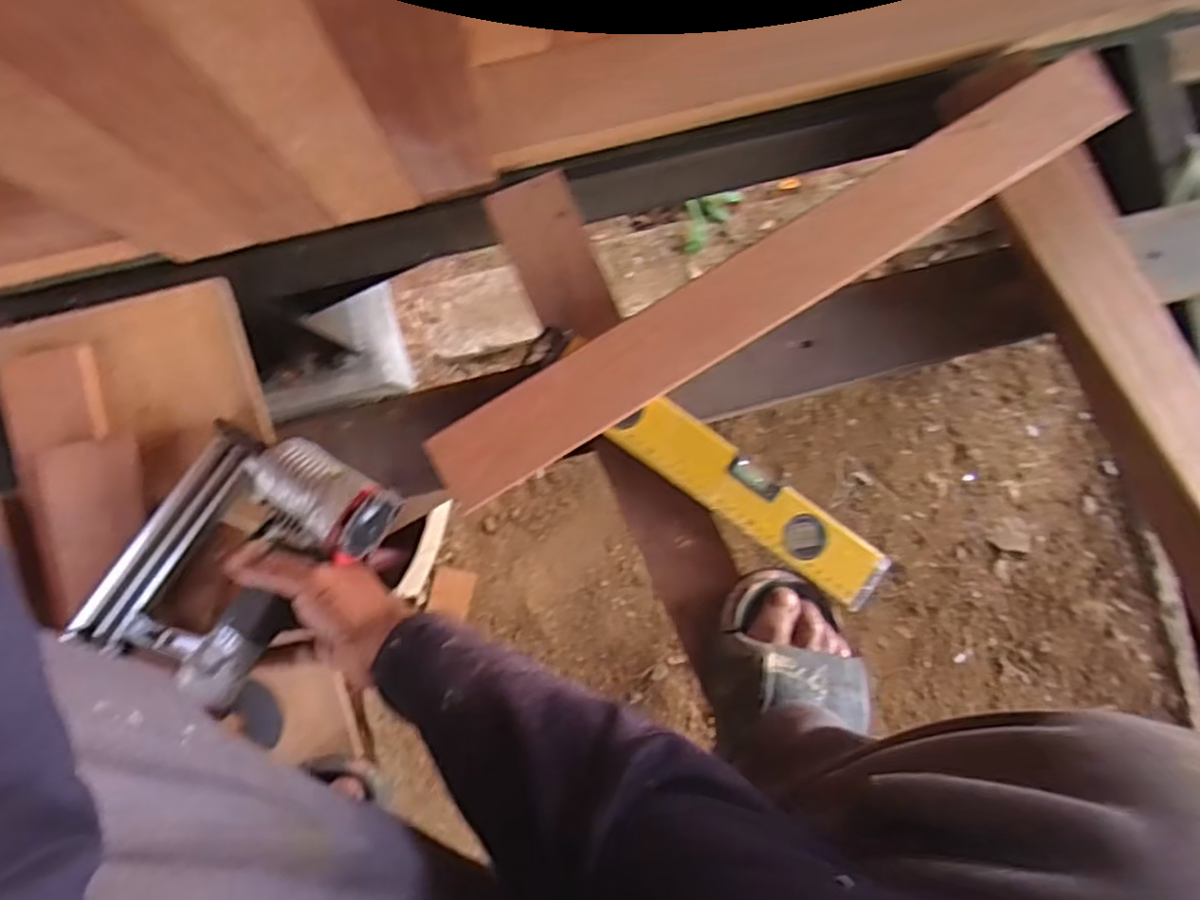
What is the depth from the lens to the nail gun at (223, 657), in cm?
54.1
